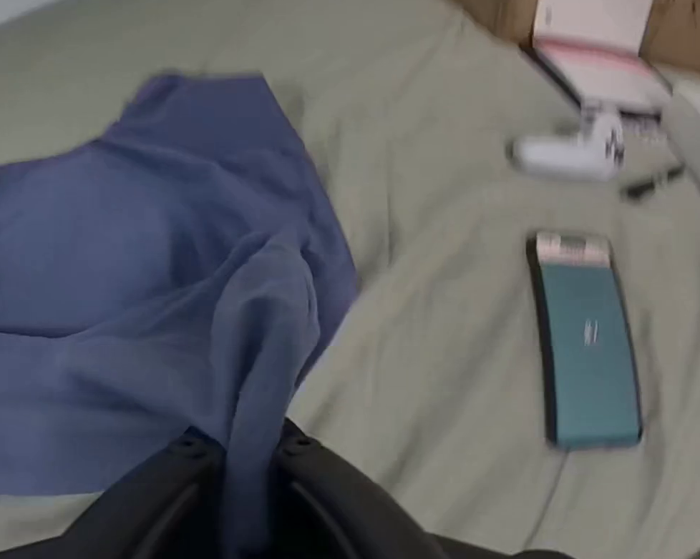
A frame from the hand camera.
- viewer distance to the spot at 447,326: 273 mm
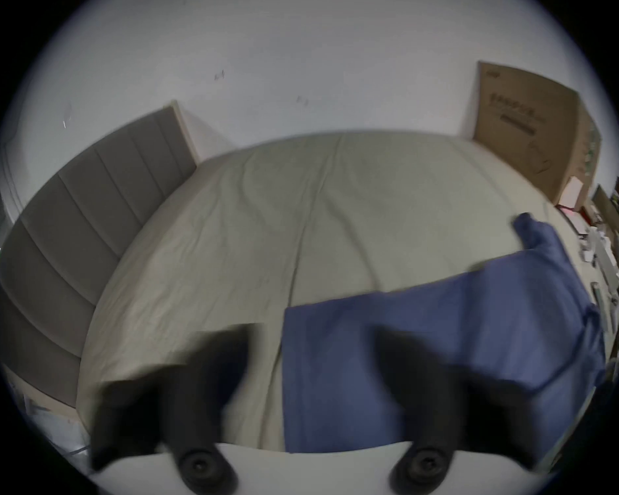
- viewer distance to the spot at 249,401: 145 mm
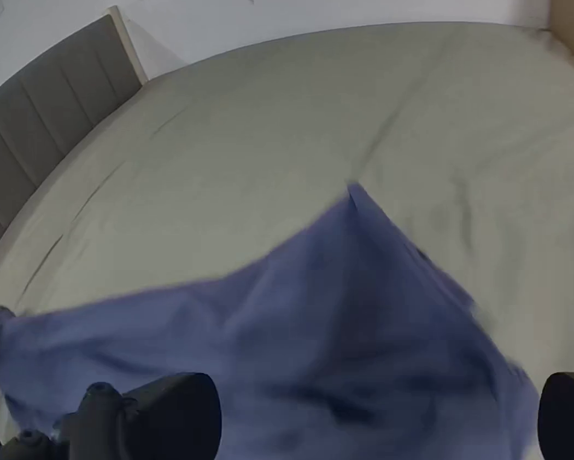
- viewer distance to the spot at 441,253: 217 mm
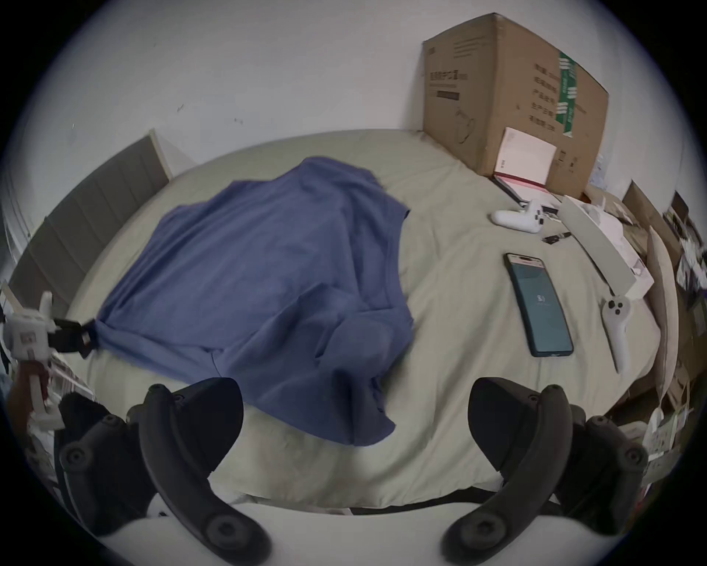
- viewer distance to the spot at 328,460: 129 mm
